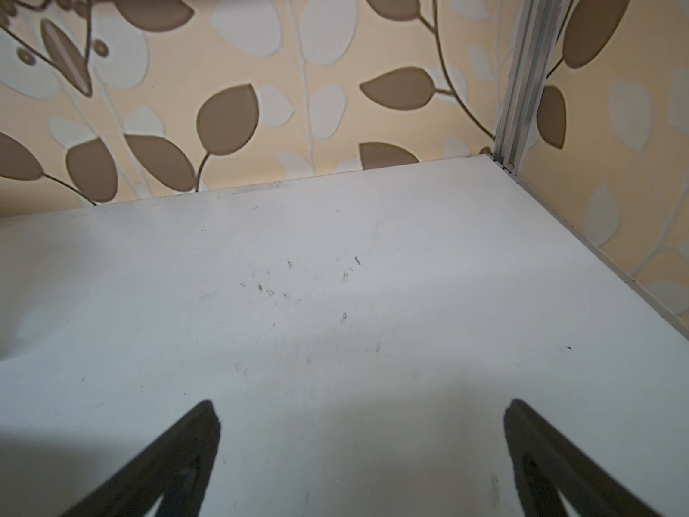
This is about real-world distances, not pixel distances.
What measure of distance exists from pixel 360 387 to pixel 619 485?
0.504 feet

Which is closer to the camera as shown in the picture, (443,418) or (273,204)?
(443,418)

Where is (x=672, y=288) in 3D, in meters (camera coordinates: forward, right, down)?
(0.258, 0.314, 0.026)

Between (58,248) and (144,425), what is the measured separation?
12.06 inches

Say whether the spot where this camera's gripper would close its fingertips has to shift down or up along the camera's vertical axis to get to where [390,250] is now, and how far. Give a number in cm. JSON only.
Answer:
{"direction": "up", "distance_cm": 5.6}

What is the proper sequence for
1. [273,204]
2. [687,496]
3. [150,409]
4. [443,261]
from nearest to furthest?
[687,496], [150,409], [443,261], [273,204]

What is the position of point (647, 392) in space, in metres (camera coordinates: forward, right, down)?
(0.173, 0.191, 0.079)

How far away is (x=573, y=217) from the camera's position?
367mm

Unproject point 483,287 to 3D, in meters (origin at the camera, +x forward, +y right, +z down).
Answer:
(0.251, 0.125, 0.024)

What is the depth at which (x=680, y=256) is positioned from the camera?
248 mm

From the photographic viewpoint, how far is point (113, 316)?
28.3 centimetres

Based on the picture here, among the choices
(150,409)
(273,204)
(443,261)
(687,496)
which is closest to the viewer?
(687,496)

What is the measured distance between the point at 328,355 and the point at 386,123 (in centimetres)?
35.2

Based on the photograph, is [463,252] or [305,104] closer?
[463,252]

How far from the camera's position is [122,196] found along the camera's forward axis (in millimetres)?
488

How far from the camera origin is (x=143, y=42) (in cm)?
36.9

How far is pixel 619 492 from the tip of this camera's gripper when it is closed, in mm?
65

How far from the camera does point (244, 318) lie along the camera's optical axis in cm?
25.9

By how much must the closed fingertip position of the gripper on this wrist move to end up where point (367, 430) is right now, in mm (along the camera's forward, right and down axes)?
(86, 10, 51)

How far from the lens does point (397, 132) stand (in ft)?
1.476

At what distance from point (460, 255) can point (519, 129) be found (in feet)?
0.934

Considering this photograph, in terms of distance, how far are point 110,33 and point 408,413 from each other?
0.508m

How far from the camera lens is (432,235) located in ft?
1.022

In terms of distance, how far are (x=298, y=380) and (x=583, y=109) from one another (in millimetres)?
431

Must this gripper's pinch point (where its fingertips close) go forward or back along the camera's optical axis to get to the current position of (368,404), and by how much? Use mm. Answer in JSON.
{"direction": "forward", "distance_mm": 97}

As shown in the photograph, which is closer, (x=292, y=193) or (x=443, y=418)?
(x=443, y=418)

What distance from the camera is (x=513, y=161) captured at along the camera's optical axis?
0.460 meters
